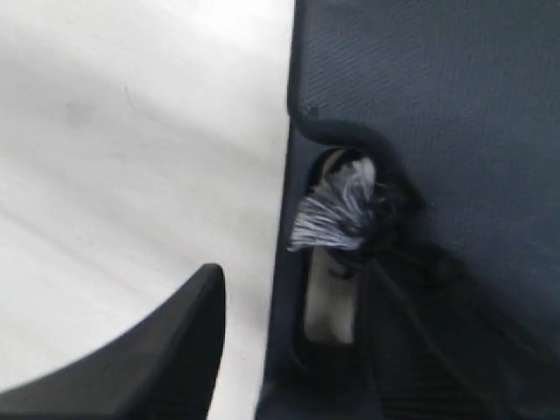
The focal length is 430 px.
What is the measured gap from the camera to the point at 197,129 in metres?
0.226

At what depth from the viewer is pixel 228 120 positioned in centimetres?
22.0

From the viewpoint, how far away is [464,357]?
6.8cm

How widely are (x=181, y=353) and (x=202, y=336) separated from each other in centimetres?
1.7

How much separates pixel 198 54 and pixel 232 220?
0.283 feet

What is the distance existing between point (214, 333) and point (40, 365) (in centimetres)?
21.4

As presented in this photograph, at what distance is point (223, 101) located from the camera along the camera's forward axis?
22.0 cm

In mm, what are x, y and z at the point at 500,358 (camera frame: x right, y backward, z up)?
(35, -69, -26)

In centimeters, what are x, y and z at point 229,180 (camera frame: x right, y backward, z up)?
(-2.5, -22.3, 0.6)

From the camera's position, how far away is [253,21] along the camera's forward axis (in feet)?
0.694

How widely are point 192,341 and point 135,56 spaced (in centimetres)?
18.4

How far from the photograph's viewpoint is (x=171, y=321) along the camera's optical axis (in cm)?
8.4

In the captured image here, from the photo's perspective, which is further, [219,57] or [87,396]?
[219,57]

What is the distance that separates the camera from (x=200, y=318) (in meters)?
0.091

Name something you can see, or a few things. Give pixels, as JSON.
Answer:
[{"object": "frayed knot", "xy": [332, 214]}, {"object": "case", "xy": [437, 87]}]

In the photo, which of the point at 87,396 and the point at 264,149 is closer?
the point at 87,396

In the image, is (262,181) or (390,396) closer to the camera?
(390,396)

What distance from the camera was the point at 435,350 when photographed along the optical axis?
7.2 cm
